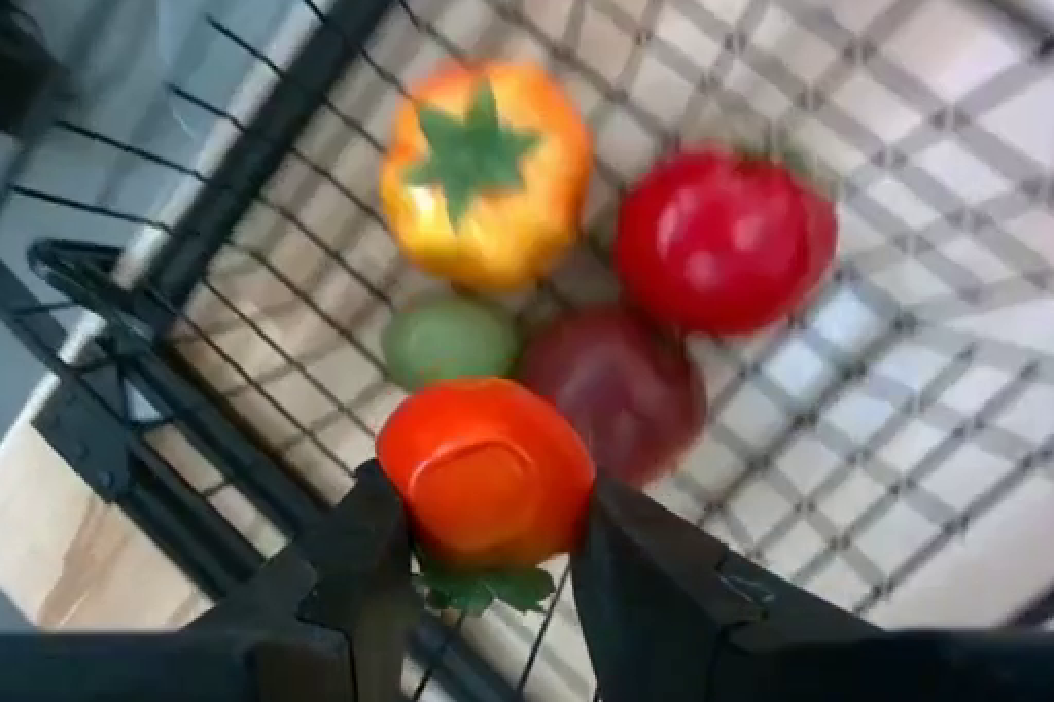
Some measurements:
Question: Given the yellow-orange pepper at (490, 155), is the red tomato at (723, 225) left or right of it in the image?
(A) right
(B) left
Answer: (A) right

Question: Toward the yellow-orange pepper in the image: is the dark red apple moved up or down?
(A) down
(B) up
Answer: (B) up

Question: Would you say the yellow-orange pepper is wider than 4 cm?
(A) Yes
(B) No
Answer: (A) Yes

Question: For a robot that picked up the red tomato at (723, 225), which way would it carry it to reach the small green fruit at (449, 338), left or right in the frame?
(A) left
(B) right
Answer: (A) left

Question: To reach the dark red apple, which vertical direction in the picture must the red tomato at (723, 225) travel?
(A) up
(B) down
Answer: (B) down

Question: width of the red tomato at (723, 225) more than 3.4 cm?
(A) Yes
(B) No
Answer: (A) Yes

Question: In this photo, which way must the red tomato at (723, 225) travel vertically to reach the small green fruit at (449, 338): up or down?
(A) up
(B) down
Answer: (B) down

